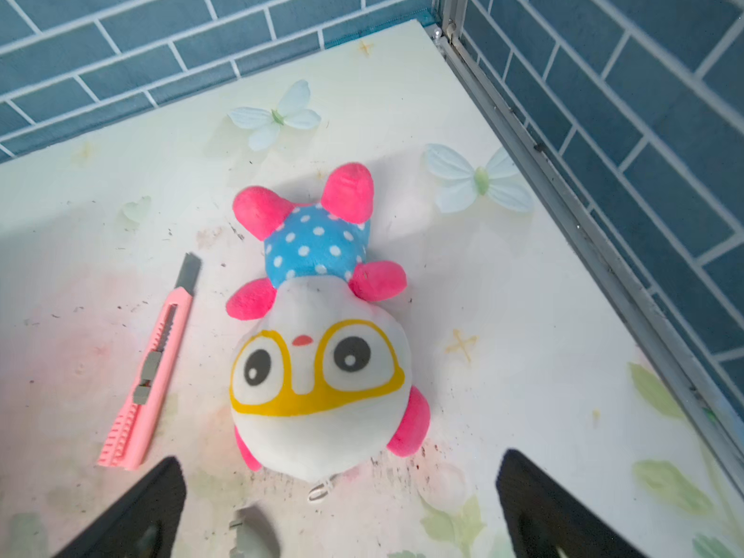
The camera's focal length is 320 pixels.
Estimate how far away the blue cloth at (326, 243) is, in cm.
24.9
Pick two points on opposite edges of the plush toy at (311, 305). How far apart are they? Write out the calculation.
Physical span ≈ 18.5 cm
Edge pixels: (293, 203), (341, 472)
Span in pixels = √((341 − 293)² + (472 − 203)²) = 273 px
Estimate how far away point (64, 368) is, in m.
0.298
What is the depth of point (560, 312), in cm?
25.5
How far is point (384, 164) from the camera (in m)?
0.338
